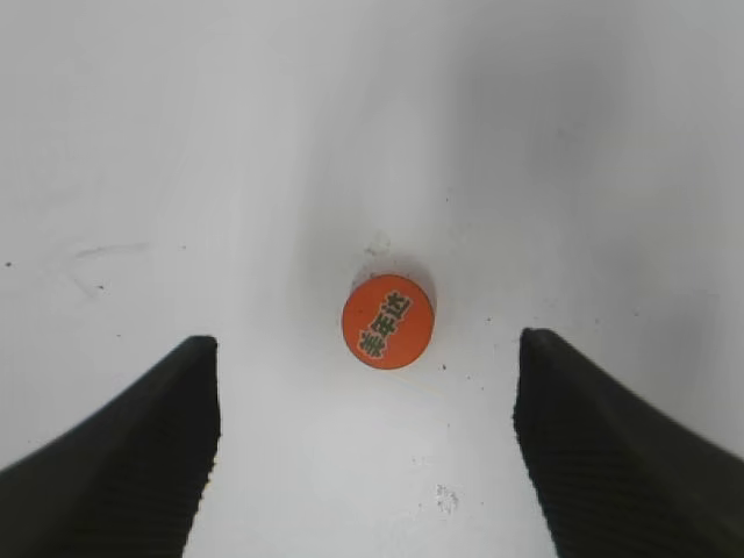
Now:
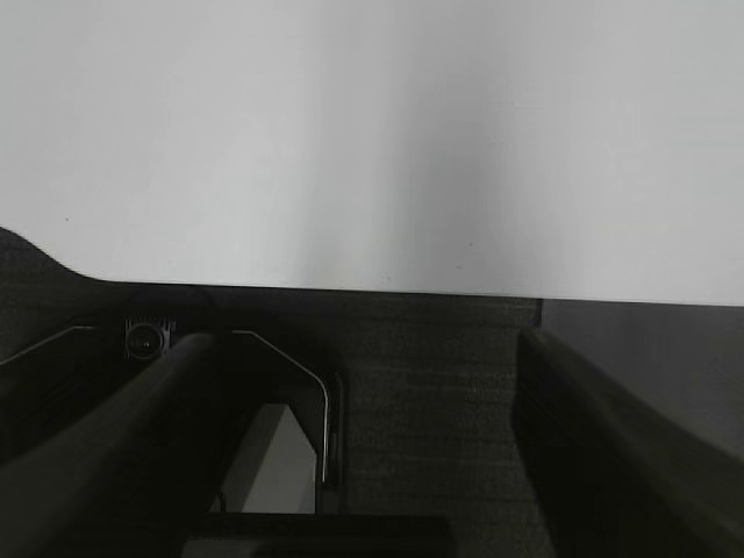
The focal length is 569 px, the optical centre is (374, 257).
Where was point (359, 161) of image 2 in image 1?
out of view
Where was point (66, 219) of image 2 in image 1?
out of view
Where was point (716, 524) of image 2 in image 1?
on the gripper
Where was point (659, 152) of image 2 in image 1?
out of view
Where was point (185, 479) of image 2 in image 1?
on the gripper
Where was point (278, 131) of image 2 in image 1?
out of view
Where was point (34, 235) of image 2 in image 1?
out of view
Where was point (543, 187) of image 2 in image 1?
out of view
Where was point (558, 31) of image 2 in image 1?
out of view
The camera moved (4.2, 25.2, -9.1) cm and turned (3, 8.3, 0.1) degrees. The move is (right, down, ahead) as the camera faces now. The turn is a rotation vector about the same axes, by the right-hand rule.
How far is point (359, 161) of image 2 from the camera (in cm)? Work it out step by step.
Same point in image 1: out of view, so can't triangulate
Estimated depth: about 26.5 cm
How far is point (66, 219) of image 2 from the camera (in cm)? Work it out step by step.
Same point in image 1: out of view, so can't triangulate
Estimated depth: about 26.5 cm
